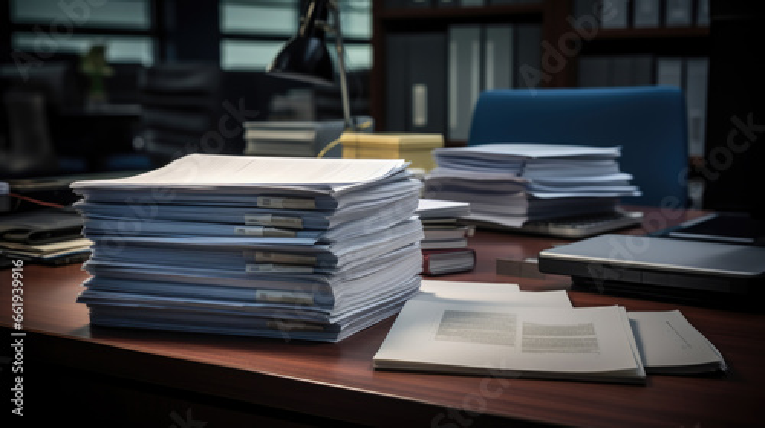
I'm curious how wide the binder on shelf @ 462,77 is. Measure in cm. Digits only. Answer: 7.5
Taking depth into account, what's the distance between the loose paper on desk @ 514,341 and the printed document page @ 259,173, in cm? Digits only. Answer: 32.0
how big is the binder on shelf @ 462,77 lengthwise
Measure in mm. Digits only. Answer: 277
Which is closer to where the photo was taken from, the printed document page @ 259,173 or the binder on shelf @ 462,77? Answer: printed document page
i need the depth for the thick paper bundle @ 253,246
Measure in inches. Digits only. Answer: 47.6
